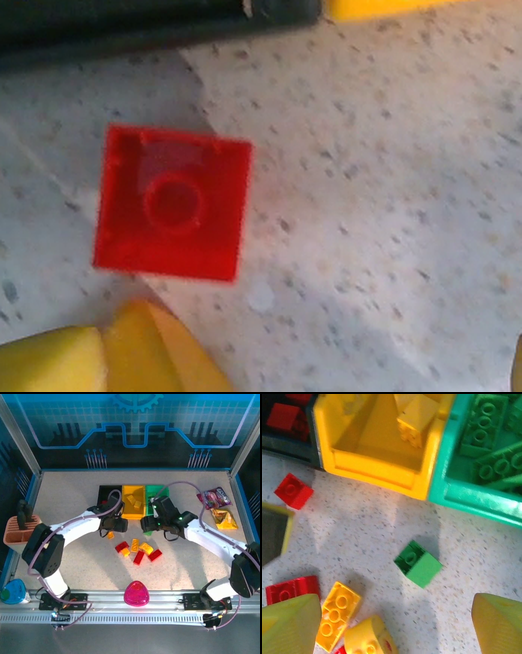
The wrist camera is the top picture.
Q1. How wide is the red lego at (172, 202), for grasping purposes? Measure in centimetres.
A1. 3.1 centimetres or so.

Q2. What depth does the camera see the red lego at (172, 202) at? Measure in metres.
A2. Maybe 0.130 metres.

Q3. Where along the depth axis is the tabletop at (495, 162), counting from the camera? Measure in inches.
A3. Its depth is about 6.2 inches.

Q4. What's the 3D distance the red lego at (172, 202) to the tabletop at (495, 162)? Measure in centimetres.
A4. It comes to 8.5 centimetres.

